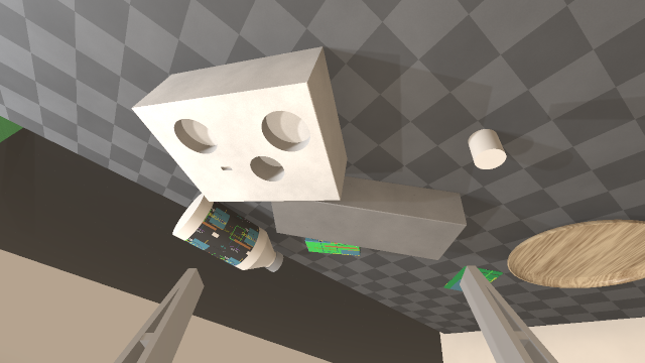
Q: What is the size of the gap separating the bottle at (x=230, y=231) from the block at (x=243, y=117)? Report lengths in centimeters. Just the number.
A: 6.0
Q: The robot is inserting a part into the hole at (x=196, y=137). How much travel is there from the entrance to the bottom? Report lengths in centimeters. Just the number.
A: 1.1
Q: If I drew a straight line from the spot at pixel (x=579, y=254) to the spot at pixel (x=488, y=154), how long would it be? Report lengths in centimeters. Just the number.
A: 23.6
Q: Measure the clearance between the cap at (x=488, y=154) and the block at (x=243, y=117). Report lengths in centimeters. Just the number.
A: 11.0
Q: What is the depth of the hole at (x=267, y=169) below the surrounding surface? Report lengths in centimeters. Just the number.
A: 1.9
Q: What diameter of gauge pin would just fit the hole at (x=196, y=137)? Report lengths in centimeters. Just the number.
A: 3.5
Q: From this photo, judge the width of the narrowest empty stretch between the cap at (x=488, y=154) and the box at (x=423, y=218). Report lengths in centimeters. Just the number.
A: 5.9
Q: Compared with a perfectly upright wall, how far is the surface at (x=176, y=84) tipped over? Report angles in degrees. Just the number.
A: 0
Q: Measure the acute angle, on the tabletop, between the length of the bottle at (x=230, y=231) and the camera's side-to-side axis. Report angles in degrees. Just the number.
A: 46
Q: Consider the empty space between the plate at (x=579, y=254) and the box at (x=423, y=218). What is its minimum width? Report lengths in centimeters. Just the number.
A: 9.3
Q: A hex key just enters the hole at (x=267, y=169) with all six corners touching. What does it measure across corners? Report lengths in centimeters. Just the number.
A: 3.0
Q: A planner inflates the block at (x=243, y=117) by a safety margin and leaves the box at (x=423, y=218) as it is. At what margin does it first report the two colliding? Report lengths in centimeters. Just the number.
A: 0.5
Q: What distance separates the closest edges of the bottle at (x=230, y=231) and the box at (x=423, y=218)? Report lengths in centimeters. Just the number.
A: 5.7
